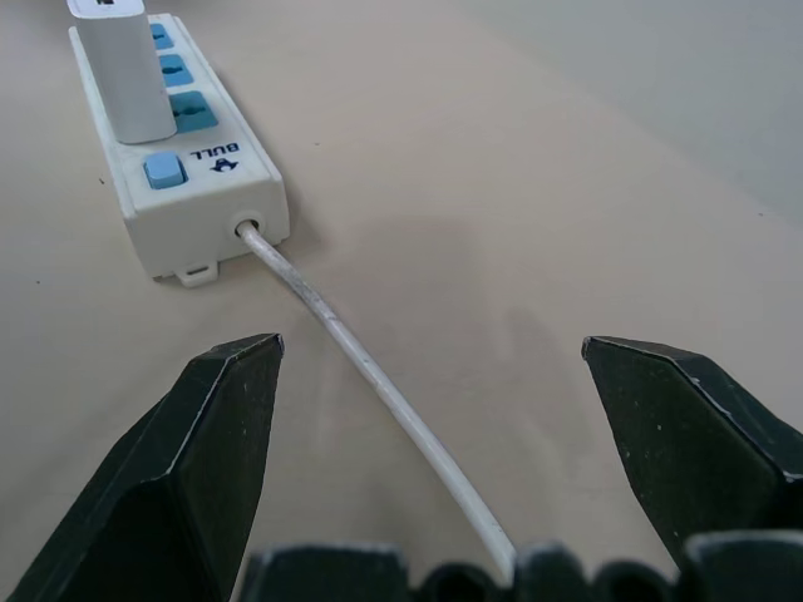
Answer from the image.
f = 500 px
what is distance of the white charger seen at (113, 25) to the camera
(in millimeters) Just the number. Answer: 161
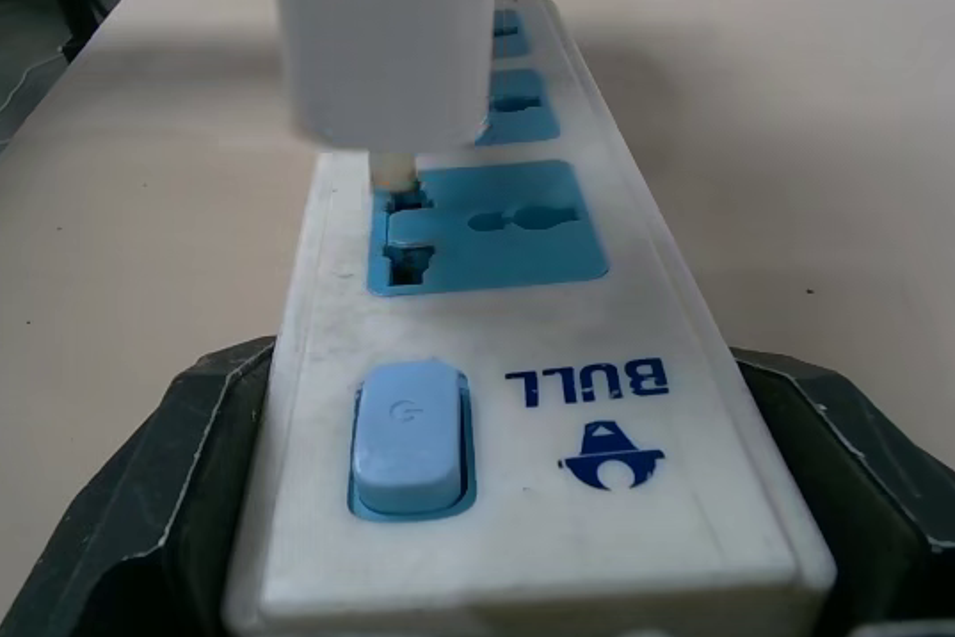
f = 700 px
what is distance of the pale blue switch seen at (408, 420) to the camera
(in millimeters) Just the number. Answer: 70
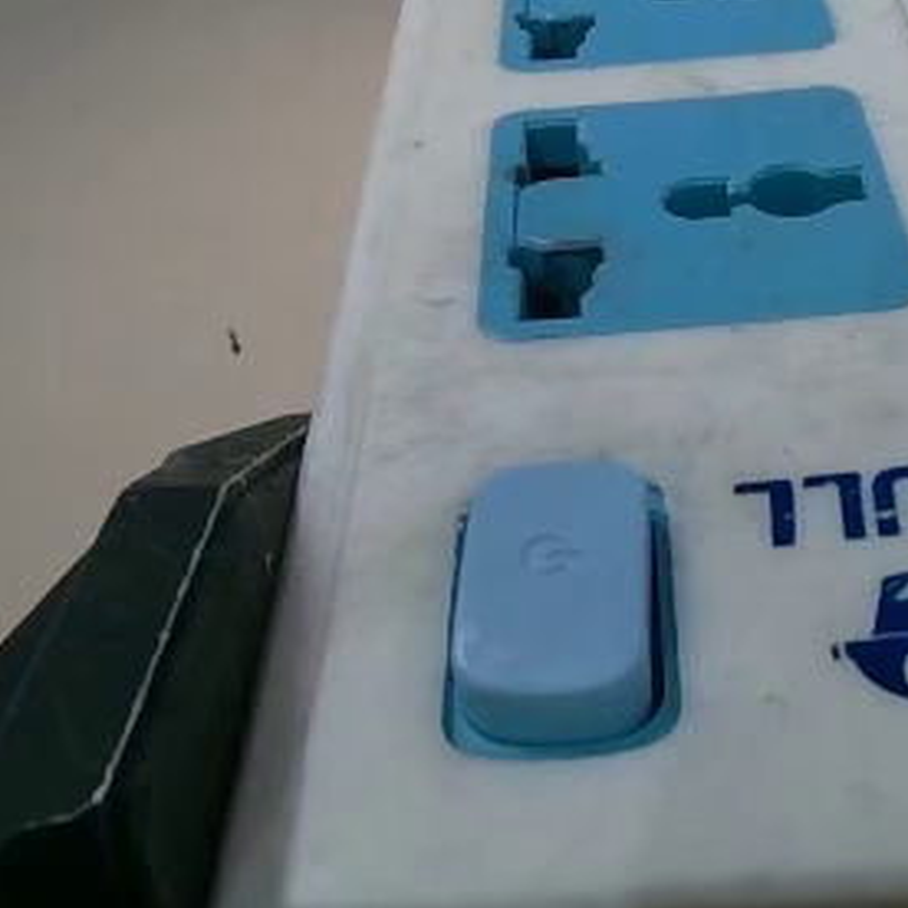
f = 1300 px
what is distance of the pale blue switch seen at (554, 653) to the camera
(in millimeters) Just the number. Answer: 66
